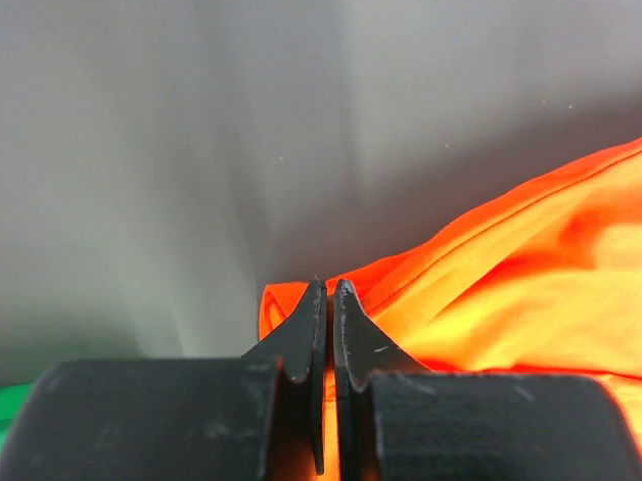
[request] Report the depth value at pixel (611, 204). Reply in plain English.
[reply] Looking through the camera, pixel (611, 204) is about 20.0 cm away.
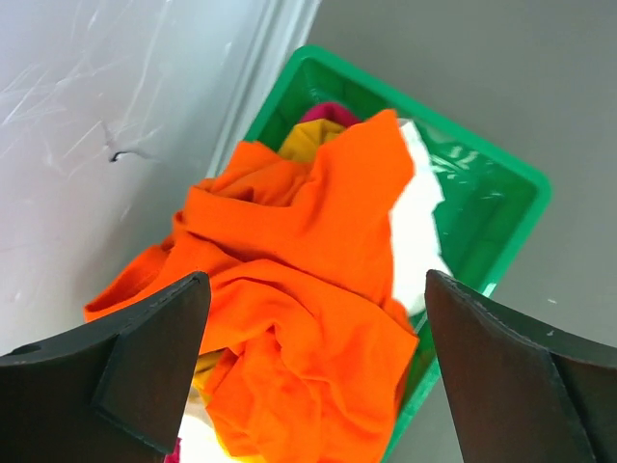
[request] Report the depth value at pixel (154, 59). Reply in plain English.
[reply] Looking through the camera, pixel (154, 59) is about 29.0 cm away.
